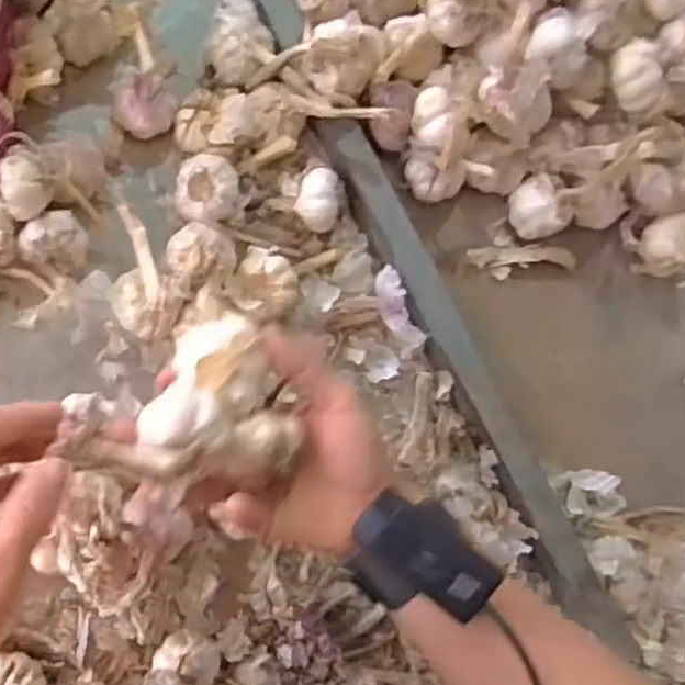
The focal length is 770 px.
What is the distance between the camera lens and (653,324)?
2.039 feet

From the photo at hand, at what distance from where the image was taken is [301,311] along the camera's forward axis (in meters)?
0.540

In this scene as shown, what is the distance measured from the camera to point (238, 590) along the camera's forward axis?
50.1cm

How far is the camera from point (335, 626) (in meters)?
0.505

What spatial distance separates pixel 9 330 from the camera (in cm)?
48.1

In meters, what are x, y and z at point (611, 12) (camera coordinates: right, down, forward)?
(0.160, -0.203, 0.568)

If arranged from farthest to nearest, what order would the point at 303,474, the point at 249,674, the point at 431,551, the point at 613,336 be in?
1. the point at 613,336
2. the point at 249,674
3. the point at 303,474
4. the point at 431,551

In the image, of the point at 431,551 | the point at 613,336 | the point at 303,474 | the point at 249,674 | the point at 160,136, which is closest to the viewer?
the point at 431,551

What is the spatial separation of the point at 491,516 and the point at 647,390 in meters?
0.148

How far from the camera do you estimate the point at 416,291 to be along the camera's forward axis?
55.0cm

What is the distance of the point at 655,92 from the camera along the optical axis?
57.7cm

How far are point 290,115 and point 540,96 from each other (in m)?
0.161

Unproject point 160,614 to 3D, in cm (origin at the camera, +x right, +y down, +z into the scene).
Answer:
(-11.8, 17.9, 47.8)

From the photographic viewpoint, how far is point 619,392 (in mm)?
611

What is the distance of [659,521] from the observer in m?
0.595

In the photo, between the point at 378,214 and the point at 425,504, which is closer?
the point at 425,504

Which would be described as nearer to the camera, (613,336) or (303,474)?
(303,474)

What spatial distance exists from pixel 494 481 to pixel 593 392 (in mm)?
113

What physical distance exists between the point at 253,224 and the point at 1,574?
32.8 centimetres

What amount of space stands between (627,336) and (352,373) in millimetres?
205

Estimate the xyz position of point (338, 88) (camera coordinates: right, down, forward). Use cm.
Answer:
(-0.8, -16.1, 53.5)

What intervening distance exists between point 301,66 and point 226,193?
9.6 cm

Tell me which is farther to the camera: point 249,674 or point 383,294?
point 383,294
